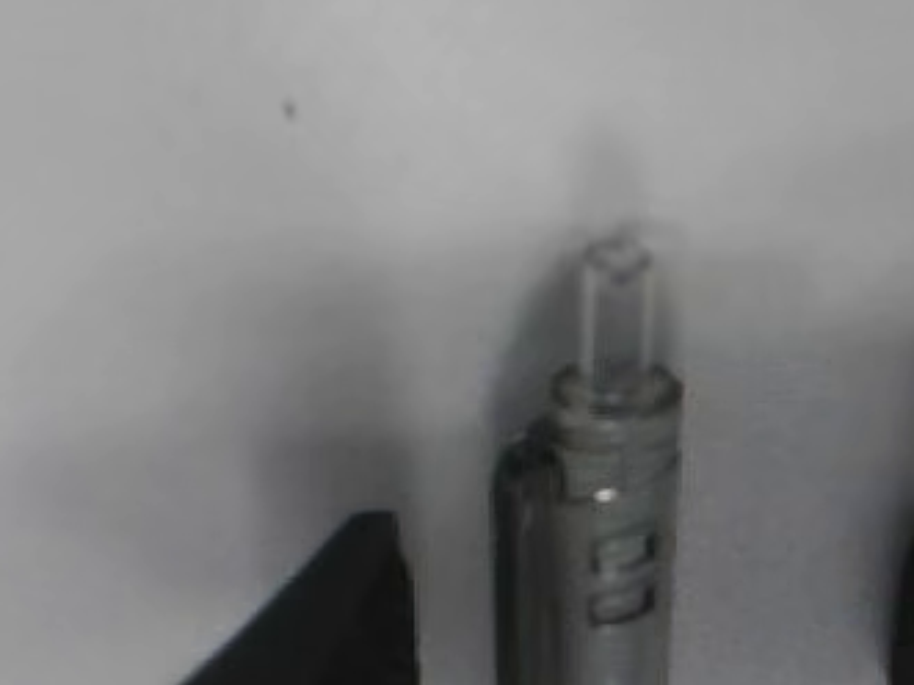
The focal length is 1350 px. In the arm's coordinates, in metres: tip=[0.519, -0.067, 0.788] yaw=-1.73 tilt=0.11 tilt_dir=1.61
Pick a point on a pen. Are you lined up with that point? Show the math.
Pen: pixel (603, 678)
Where the gripper would land: (646, 546)
Offset right in the image: about -0.002 m
Offset up in the image: about -0.006 m
Image right, in the arm's axes = (cos(yaw), sin(yaw)) = (cos(-1.73), sin(-1.73)) = (-0.159, -0.987)
Image up, in the arm's axes = (-sin(yaw), cos(yaw)) = (0.987, -0.159)
Move = offset right * image right + offset up * image up = -0.002 * (-0.159, -0.987) + (-0.006) * (0.987, -0.159) = (-0.006, 0.003) m
New position = tip + move = (0.519, -0.067) + (-0.006, 0.003) = (0.513, -0.064) m
Distance to move = sqrt((-0.006)^2 + 0.003^2) = 0.007 m
Lined up (within 0.02 m)? 0.007 < 0.02, so yes
